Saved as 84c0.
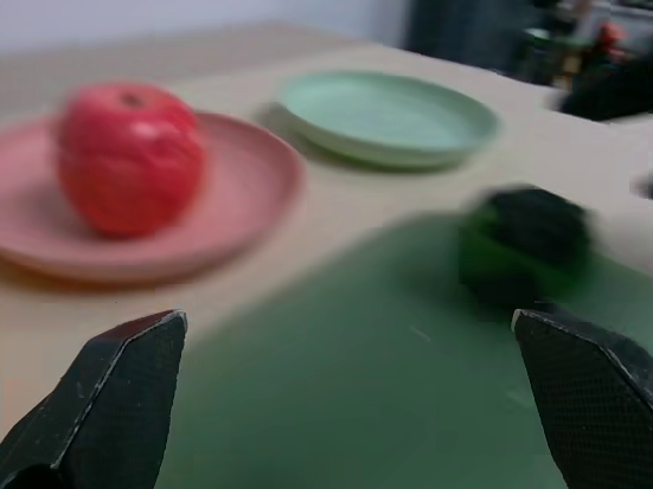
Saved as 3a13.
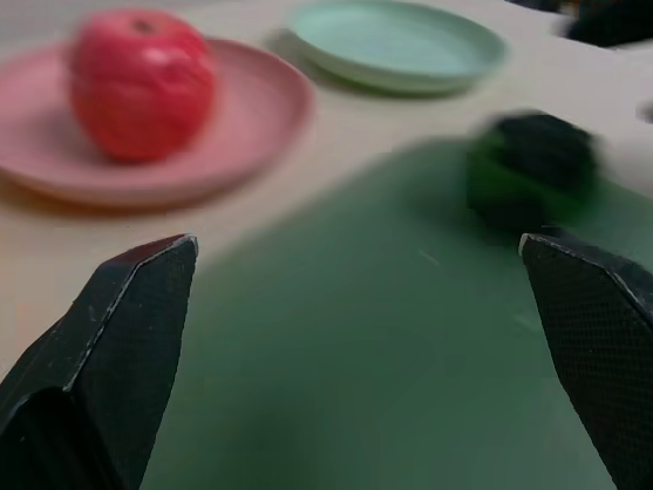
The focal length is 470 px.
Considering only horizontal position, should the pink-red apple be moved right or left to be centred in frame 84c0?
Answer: right
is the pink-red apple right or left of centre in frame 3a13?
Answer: left
